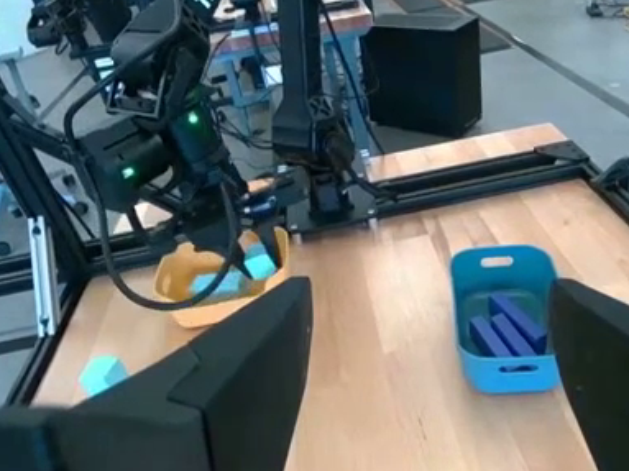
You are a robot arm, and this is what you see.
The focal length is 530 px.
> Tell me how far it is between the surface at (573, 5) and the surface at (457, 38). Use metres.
~2.7m
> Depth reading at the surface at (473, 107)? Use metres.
2.7m or so.
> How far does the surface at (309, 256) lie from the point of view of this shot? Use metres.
About 0.7m from the camera.
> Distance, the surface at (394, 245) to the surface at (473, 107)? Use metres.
That's roughly 2.2m.
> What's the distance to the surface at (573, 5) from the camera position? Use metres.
Depth: 4.3m.
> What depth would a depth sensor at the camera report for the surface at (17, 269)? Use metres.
Close to 0.8m.
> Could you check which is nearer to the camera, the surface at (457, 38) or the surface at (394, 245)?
The surface at (394, 245), by the look of it.
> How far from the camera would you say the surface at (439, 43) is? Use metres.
Roughly 2.4m from the viewpoint.
